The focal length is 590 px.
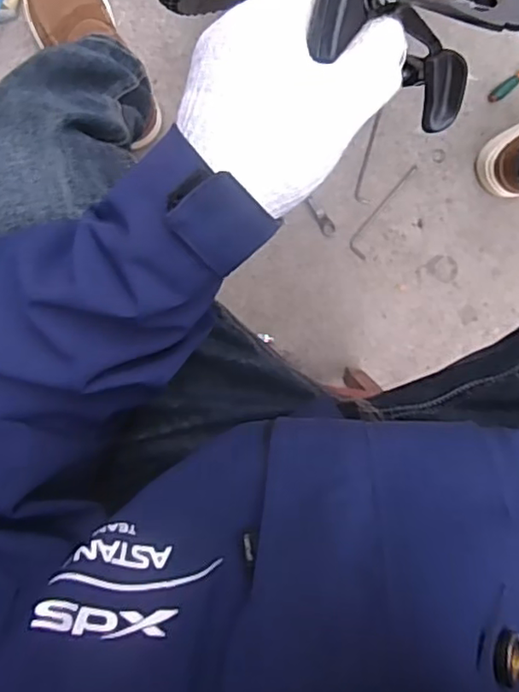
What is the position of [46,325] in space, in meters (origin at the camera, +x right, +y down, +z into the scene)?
(-0.097, -0.011, 0.268)

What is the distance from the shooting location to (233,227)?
0.255 metres

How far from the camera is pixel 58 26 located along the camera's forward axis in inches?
26.22

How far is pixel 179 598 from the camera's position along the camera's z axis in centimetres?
25.9

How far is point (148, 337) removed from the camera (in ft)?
0.937

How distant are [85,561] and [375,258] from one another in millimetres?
700

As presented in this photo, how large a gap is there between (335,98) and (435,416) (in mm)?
318

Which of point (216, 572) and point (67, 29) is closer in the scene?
point (216, 572)

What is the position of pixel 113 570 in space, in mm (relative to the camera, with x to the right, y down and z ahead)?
(-59, 84, 258)

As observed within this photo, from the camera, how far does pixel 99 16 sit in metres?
0.656

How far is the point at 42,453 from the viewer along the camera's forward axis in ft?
0.995

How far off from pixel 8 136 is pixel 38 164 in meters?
0.024

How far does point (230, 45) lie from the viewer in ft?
0.795

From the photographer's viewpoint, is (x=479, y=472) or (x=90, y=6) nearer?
(x=479, y=472)

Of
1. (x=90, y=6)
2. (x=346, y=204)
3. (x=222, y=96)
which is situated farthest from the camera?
(x=346, y=204)

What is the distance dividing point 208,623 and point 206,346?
0.193m

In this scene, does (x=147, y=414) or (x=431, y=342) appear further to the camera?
(x=431, y=342)

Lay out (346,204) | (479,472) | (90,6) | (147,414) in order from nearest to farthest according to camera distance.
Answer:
(479,472) → (147,414) → (90,6) → (346,204)

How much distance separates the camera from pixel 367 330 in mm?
902

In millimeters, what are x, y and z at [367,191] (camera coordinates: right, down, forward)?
(156, -227, 844)

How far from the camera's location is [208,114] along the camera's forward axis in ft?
0.813

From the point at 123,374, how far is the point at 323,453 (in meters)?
0.098

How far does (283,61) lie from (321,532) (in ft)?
0.647
